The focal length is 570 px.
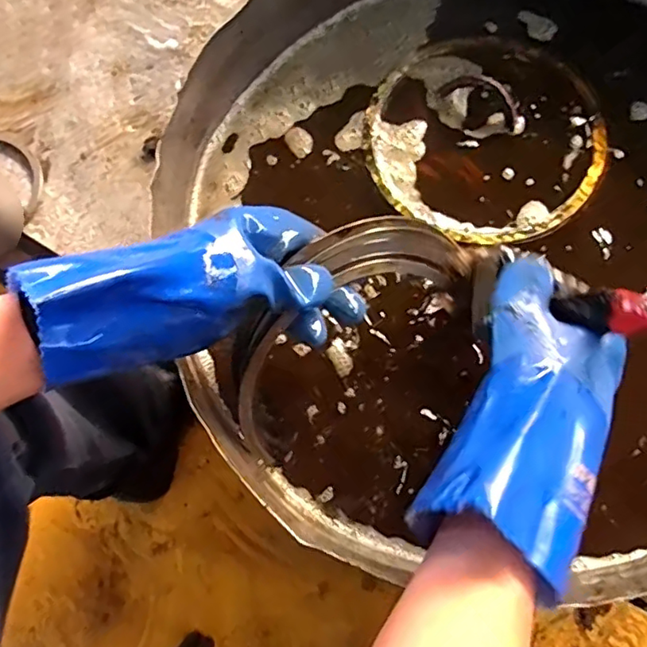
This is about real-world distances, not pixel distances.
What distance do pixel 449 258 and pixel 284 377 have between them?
0.549ft

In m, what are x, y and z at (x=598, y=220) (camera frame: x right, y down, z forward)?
(0.241, -0.090, 0.497)

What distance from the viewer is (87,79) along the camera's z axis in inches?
35.09

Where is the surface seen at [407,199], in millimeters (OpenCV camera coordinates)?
(76, -112, 512)

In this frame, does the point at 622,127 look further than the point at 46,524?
No

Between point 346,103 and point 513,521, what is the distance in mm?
414

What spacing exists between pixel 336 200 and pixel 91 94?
0.578 meters

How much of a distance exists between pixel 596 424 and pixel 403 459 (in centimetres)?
16.2

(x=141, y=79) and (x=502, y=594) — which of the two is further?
(x=141, y=79)

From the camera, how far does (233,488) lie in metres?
0.754

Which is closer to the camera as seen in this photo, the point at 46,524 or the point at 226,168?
the point at 226,168

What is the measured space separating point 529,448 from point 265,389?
24.1cm

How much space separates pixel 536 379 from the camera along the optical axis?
32.8 cm

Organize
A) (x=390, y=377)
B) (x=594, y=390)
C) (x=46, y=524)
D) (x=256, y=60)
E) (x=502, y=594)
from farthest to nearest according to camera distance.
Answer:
(x=46, y=524)
(x=256, y=60)
(x=390, y=377)
(x=594, y=390)
(x=502, y=594)

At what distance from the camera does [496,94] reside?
534mm

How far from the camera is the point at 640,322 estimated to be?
1.067 ft

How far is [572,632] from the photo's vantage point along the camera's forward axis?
26.30 inches

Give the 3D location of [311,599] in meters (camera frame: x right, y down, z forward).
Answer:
(-0.015, 0.345, 0.710)

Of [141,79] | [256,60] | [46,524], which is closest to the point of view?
[256,60]

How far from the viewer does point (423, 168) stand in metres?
0.522

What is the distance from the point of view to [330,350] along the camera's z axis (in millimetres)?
481

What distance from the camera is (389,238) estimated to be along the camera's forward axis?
0.419 metres

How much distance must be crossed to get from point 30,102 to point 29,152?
9.5 centimetres
